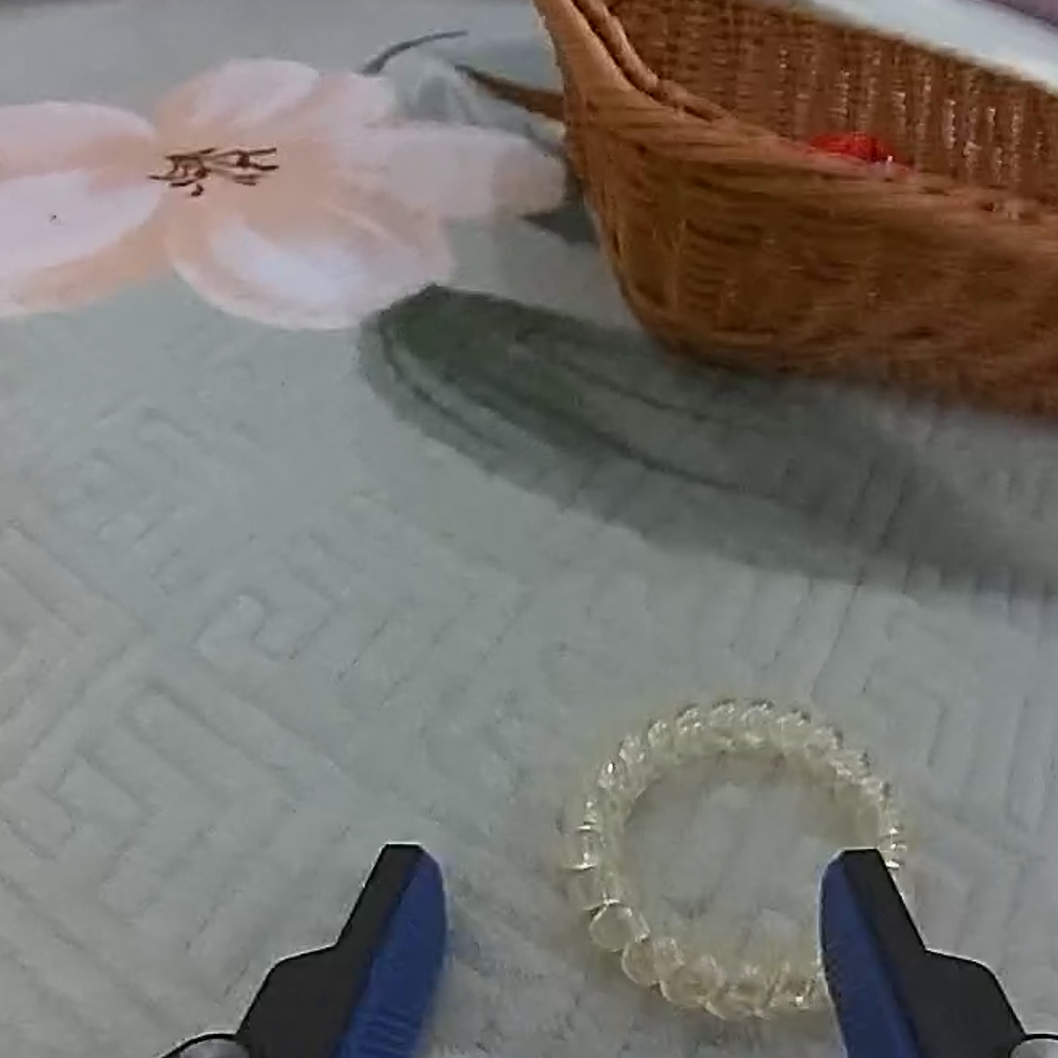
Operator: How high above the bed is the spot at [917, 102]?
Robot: ~40mm
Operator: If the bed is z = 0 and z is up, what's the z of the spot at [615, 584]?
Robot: ~0mm
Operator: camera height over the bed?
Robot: ~123mm
